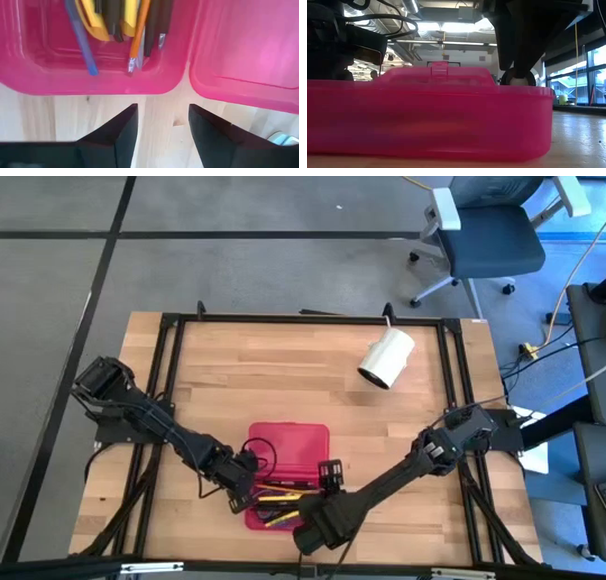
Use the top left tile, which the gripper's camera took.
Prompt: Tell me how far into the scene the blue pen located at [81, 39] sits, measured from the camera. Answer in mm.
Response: approximately 115 millimetres

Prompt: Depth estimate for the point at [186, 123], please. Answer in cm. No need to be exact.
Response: approximately 21 centimetres

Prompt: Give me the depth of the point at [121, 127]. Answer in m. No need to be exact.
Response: approximately 0.07 metres

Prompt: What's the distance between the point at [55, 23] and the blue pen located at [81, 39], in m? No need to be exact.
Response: approximately 0.02 metres

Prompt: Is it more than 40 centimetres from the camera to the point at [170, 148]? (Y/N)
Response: N

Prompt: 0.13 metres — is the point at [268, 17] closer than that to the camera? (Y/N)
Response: N

